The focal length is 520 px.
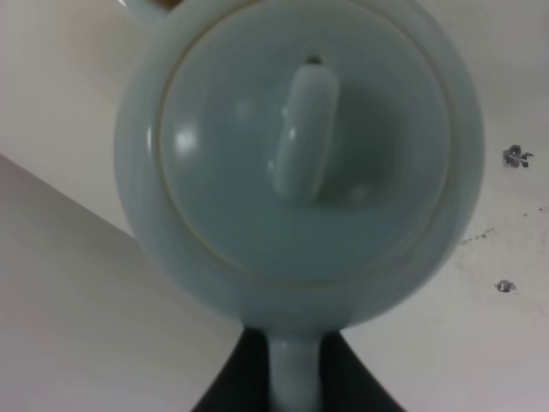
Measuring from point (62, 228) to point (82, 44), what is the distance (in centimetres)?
22.6

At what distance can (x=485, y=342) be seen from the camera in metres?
0.34

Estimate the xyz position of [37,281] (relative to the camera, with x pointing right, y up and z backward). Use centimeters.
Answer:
(-20.3, -6.6, -45.1)

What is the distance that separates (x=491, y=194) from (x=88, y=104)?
0.23 meters

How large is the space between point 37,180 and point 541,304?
373mm

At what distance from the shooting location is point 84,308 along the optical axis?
0.46 metres

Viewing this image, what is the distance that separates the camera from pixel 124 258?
46.2 centimetres

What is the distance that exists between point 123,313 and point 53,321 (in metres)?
0.06

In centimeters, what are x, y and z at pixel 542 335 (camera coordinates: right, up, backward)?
(16.2, -7.9, -31.7)

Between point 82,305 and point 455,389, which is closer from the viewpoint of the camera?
point 455,389

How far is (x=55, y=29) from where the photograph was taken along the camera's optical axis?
0.27 meters

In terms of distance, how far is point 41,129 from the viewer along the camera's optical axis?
1.187 ft

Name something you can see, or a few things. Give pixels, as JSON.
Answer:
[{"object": "blue porcelain teapot", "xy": [300, 172]}]

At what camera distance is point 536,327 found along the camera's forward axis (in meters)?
0.31

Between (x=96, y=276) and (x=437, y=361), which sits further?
(x=96, y=276)

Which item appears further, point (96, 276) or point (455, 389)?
point (96, 276)

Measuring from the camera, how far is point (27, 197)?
446 mm

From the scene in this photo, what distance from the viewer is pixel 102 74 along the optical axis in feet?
0.94
